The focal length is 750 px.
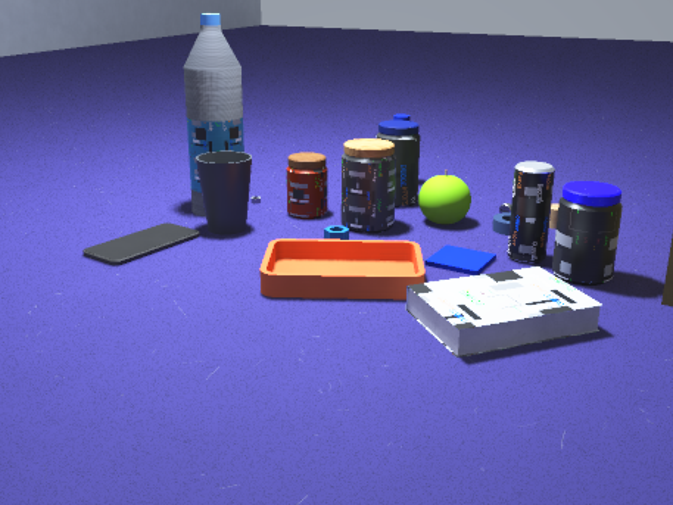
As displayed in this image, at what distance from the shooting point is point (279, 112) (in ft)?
7.00

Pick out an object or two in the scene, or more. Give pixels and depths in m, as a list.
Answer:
- book (501, 309): 0.805 m
- tile (461, 259): 1.018 m
- phone (140, 243): 1.069 m
- can (530, 212): 0.994 m

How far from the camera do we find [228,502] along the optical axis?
56.2 cm

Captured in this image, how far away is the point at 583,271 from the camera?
941 millimetres

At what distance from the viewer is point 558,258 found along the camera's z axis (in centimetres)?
96.1

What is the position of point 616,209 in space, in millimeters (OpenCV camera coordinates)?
(347, -53, 918)

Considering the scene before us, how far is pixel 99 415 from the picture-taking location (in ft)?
2.20

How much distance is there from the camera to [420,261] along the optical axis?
0.95m

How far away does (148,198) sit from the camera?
1.31 meters

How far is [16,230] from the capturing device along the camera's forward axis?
114.5 centimetres

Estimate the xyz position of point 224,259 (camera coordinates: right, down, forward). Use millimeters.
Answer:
(-153, 10, 1033)
